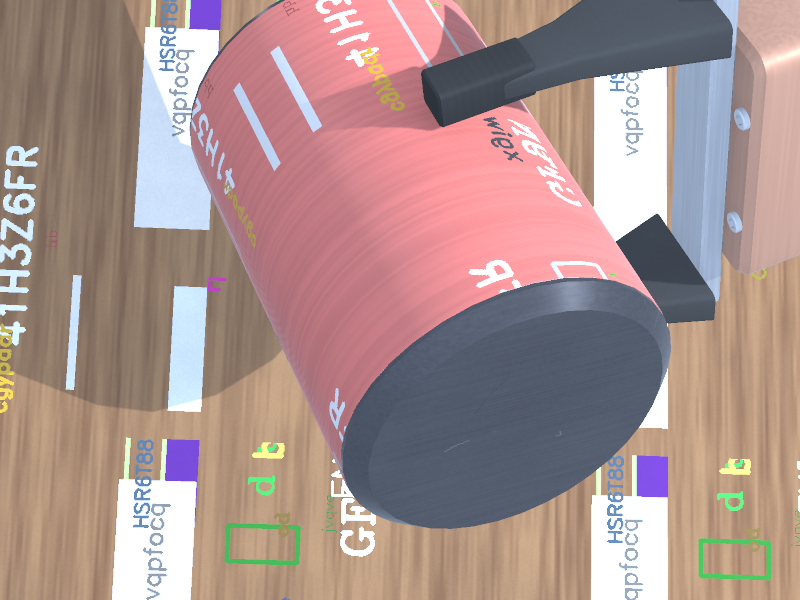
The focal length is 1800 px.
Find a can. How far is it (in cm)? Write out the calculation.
Position in the image: (423, 264)
Edges: (268, 318), (572, 177)
Size in pixels = √((572 - 268)² + (318 - 177)²) = 335 px
Real size ≈ 7.2 cm
Distance = focal length × real size / size in pixels = 1800 × 7.2 / 335 = 38.7 cm
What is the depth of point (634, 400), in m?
0.380
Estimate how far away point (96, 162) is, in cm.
76.7
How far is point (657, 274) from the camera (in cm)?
44.2
